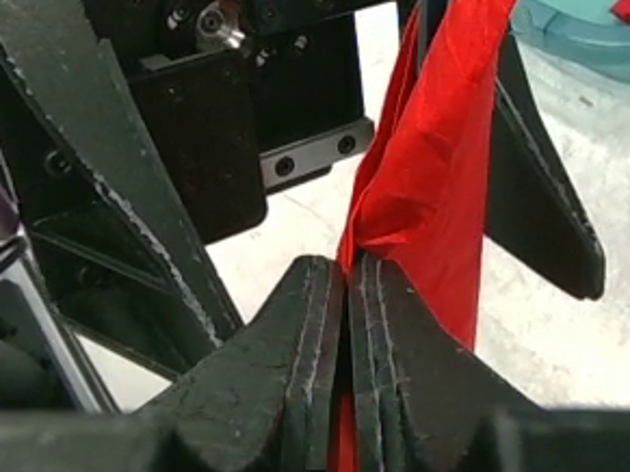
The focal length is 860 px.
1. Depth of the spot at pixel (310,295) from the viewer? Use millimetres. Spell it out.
one hundred nineteen millimetres
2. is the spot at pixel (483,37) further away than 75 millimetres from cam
yes
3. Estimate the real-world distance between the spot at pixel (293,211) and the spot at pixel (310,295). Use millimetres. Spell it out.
four hundred fifty-seven millimetres
